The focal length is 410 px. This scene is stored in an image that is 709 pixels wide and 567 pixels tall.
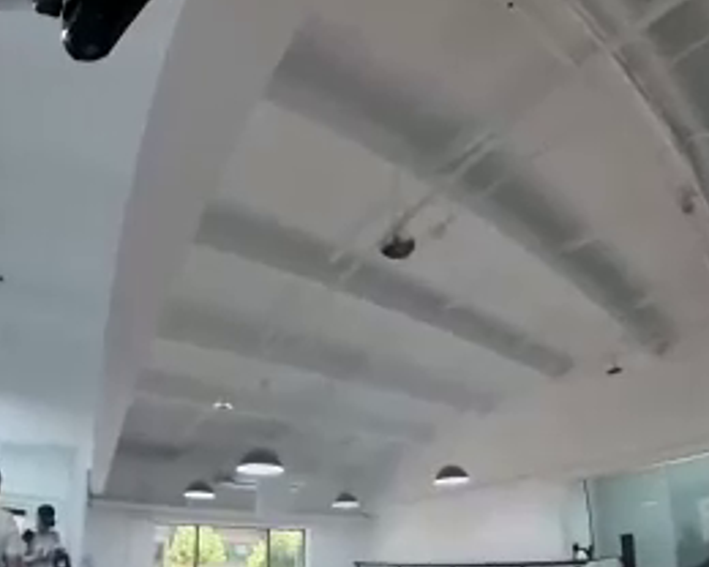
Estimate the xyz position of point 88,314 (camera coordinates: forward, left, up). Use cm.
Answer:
(408.1, 290.2, -19.3)

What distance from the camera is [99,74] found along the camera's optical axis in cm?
224.2

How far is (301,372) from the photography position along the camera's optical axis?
525.6 cm

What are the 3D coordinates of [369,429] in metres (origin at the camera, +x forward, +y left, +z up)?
(6.411, -0.269, -2.337)

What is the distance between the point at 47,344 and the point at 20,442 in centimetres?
138.5

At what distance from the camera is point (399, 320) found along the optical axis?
4.57m

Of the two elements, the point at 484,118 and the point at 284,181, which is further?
the point at 284,181

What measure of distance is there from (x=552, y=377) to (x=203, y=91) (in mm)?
5997

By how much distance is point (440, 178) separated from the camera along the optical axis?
2.90m

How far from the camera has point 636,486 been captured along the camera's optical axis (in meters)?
5.00

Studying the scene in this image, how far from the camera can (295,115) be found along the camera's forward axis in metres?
2.64

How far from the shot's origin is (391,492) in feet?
24.87

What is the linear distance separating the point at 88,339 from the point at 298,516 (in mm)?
5232

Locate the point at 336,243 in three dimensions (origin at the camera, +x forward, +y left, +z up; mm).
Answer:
(3709, 152, 347)

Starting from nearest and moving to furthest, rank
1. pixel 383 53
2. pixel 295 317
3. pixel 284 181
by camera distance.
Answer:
pixel 383 53, pixel 284 181, pixel 295 317

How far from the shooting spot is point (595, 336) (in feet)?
16.36

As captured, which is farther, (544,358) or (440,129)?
(544,358)

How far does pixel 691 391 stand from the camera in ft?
14.63

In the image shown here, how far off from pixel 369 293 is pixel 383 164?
137.0 centimetres

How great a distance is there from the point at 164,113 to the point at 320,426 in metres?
5.79

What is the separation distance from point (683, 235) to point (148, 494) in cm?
836.0

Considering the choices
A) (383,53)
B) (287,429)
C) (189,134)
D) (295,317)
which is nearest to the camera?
(189,134)

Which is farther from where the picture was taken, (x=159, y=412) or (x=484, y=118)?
(x=159, y=412)
